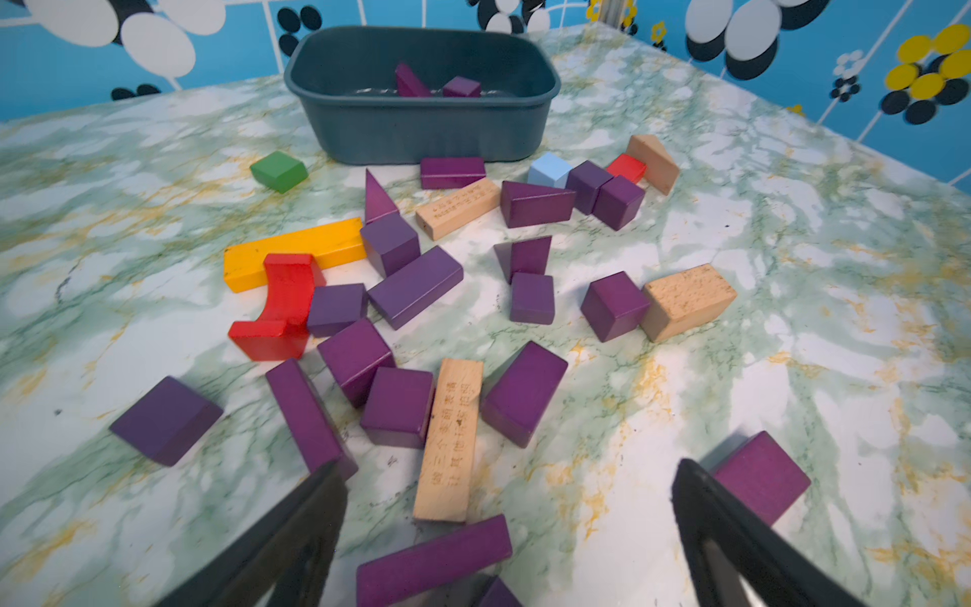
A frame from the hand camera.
If a cord tied at the lens exactly reached the purple brick at (170, 418), would it be too short for the yellow bar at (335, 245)?
(a) yes
(b) no
Answer: a
If the items were numbered upward starting from the bottom of the picture, which of the purple brick at (170, 418) or the yellow bar gets the smaller number?
(a) the yellow bar
(b) the purple brick
Answer: b
If the image were wrongly displayed as its mirror image, which way would one look from the purple brick at (170, 418) to find the yellow bar, left or right?
(a) left
(b) right
Answer: a
If the yellow bar is struck on the side facing away from the purple brick at (170, 418), which way does it get knocked from the camera's view, left or right?
(a) left
(b) right
Answer: a
Which half of the photo should I crop off to keep the green cube at (278, 171), left or right?
(a) left
(b) right
Answer: b
